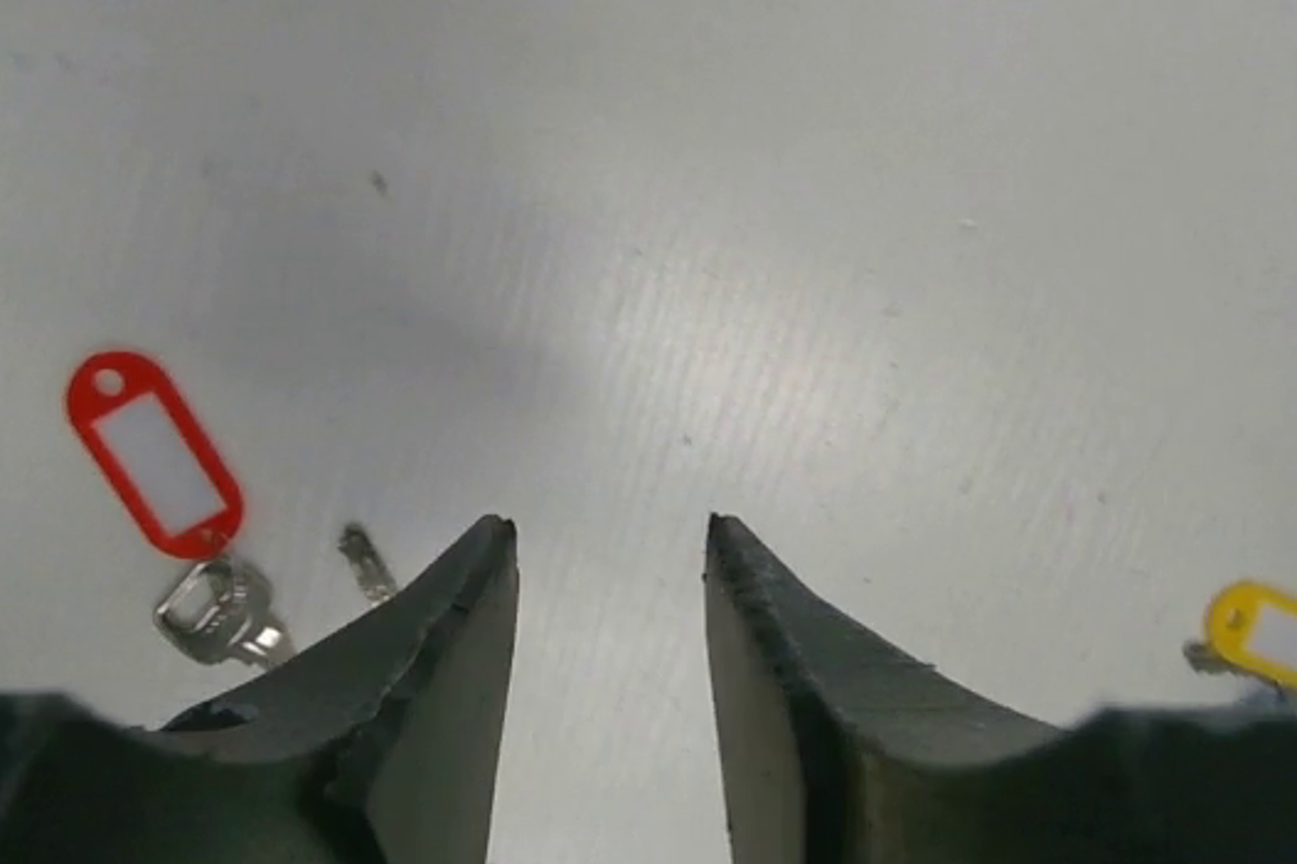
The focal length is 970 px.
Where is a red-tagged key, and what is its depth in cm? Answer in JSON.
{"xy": [129, 412], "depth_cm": 20.6}
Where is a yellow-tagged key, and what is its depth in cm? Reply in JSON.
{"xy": [1278, 638], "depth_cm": 26.4}
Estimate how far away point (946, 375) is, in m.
0.235
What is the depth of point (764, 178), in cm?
21.8
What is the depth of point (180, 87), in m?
0.196
